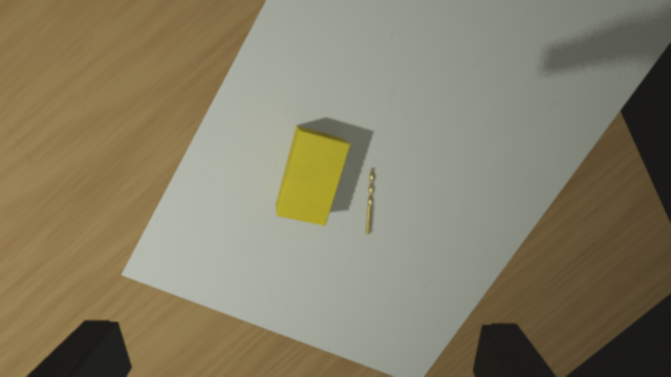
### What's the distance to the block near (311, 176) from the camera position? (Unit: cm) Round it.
35 centimeters.

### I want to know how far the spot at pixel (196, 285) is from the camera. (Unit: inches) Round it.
16 inches.

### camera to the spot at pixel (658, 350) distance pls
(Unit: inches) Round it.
82 inches.

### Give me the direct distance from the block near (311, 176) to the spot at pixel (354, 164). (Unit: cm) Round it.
6 centimeters.

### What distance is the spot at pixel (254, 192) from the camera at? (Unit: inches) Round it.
15 inches.

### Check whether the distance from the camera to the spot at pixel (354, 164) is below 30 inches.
Yes.

